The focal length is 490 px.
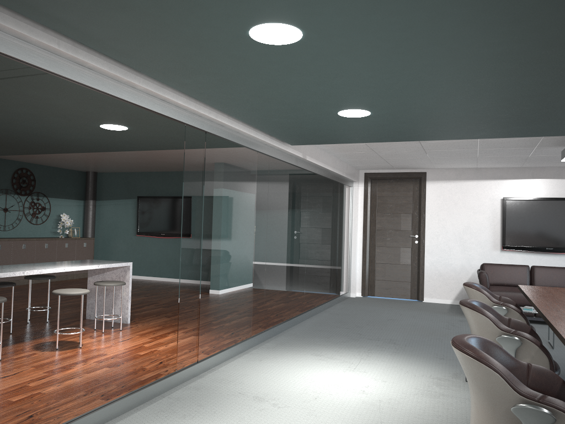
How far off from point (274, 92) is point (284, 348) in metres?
2.53

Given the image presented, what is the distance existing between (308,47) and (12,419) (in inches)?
104

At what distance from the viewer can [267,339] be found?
4990 mm

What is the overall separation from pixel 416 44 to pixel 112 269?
4495 millimetres

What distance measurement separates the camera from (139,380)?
3587mm

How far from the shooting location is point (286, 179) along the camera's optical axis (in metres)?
5.48

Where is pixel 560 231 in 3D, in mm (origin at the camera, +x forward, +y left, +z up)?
(7279, -4133, -283)

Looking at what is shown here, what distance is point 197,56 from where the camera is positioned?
2577mm

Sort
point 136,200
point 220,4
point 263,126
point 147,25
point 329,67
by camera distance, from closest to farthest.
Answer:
point 220,4, point 147,25, point 329,67, point 263,126, point 136,200

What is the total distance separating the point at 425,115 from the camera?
3.73 meters

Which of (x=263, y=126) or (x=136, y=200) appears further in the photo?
(x=136, y=200)

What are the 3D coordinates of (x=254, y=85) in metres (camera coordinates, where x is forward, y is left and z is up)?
(3.08, 0.18, 0.79)

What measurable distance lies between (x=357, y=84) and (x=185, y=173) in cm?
140

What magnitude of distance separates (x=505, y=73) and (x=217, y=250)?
8.06 ft

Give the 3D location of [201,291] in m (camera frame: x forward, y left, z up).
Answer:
(3.79, 0.63, -0.61)

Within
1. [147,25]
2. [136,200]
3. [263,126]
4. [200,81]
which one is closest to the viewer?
[147,25]

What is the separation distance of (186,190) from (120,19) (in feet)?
5.27

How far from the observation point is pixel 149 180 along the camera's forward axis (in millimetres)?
10123

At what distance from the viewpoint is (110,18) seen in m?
2.13

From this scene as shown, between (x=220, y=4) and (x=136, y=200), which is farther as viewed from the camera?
(x=136, y=200)

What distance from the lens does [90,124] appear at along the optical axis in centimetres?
446

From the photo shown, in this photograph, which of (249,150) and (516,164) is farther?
(516,164)

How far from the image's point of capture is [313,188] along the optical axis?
639 centimetres
